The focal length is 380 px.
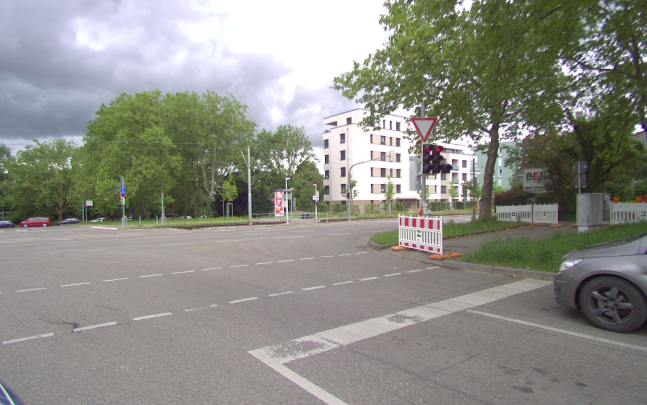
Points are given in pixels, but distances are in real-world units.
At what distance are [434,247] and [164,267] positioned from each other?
7172 mm

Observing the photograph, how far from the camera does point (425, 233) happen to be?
1552 centimetres

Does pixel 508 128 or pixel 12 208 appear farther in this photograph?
pixel 12 208

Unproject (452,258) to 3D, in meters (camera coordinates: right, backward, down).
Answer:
(3.14, -9.34, 1.32)

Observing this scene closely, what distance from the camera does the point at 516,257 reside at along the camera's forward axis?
8.55 metres

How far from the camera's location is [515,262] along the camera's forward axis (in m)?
8.16

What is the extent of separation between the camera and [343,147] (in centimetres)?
6631

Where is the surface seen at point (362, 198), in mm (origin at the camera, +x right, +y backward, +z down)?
(6755, -66338, -611)

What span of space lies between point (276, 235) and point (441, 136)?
536 inches

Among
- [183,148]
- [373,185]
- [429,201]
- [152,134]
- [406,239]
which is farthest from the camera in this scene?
[429,201]

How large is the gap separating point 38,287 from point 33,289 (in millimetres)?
233

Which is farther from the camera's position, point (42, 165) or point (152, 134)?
point (42, 165)

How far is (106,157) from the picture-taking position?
48379 millimetres

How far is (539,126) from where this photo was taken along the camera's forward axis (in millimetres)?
21997

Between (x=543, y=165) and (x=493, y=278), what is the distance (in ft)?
70.4

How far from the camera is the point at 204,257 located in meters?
11.2

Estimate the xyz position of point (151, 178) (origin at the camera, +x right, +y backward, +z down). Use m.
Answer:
(-21.50, -46.63, -2.91)

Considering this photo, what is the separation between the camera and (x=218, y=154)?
63.1 m

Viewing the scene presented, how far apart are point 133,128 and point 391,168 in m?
44.2

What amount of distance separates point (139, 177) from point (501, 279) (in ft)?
147

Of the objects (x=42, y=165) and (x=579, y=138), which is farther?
(x=42, y=165)

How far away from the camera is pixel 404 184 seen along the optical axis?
73690mm

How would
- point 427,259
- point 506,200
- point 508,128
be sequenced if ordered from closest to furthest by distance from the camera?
1. point 427,259
2. point 508,128
3. point 506,200
